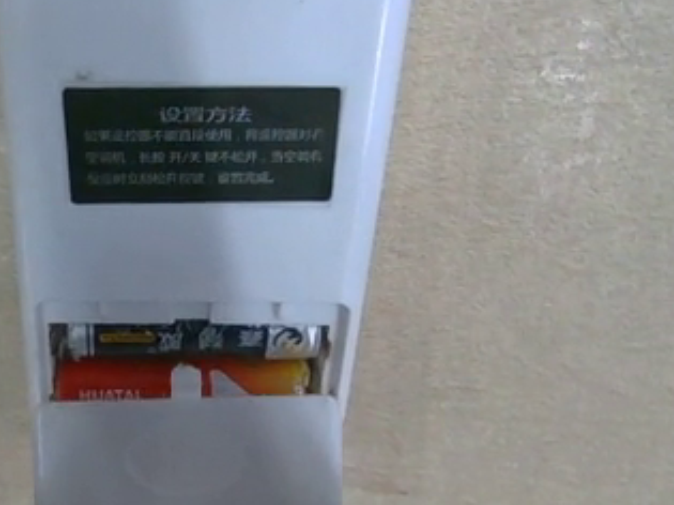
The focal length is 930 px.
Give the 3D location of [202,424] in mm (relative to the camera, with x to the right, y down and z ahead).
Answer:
(-21, 27, 141)

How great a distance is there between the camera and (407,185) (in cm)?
15.7

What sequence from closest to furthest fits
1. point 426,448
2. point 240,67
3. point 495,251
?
point 240,67 < point 495,251 < point 426,448

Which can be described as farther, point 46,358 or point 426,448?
point 426,448

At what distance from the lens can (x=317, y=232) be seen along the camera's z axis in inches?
5.41

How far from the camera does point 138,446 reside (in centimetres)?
14.0

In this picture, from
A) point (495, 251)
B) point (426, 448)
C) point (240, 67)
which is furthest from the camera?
point (426, 448)

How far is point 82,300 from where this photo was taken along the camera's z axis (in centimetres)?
13.6

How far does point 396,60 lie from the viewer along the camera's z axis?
0.423ft

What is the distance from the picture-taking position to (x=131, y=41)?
11.9 cm

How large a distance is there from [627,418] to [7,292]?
0.12 meters

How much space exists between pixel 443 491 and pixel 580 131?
0.261ft

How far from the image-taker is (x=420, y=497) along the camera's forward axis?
19.4 cm

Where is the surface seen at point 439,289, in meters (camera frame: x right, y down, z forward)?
(0.017, 0.007, 0.168)

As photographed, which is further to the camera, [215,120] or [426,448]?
[426,448]

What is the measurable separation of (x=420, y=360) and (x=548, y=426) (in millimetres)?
33

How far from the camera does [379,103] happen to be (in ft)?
0.43

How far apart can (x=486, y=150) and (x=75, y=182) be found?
0.07 meters

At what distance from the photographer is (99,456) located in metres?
0.14

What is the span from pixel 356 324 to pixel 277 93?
0.132 feet

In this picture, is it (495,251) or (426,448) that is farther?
(426,448)

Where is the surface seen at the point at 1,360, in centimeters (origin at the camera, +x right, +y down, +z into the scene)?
(-6.1, 1.9, 16.0)

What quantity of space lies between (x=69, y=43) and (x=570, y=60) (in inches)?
3.01
